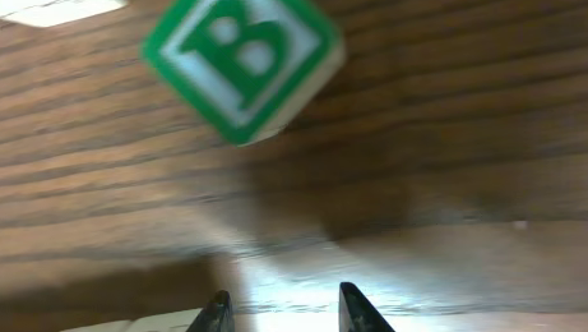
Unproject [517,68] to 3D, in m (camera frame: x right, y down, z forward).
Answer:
(0.053, -0.023, 0.101)

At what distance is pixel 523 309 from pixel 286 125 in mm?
78

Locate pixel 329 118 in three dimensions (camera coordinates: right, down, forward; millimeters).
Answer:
(9, -13, 109)

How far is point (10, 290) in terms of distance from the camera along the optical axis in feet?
0.435

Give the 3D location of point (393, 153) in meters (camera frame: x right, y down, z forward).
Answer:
(0.025, -0.003, 0.108)

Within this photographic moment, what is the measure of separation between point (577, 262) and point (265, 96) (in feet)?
0.290

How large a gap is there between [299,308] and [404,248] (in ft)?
0.113

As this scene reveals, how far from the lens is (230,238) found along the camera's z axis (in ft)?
0.388

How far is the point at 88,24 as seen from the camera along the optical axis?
115 millimetres

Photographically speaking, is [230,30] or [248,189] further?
[248,189]

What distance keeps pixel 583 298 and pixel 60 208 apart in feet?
0.487

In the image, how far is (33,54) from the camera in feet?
0.391

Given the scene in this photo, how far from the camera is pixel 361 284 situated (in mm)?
114

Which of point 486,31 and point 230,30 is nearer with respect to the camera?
point 230,30

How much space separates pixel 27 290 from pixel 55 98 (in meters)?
0.065

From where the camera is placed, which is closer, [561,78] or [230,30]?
[230,30]

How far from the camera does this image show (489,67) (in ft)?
0.335

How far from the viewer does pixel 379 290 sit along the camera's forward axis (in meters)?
0.114

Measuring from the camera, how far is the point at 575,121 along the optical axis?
0.101 metres

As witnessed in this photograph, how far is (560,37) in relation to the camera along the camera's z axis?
0.099 m
